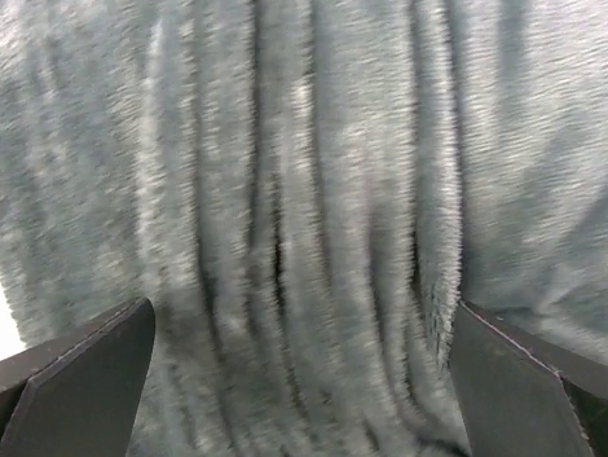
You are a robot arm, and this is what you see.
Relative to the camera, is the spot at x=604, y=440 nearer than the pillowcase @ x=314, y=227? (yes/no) yes
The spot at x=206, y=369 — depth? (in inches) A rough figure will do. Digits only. 6
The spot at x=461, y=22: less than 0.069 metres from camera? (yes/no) no
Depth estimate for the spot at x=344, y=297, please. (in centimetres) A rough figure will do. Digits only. 15
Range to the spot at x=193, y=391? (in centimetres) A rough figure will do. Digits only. 16
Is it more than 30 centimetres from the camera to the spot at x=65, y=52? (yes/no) no
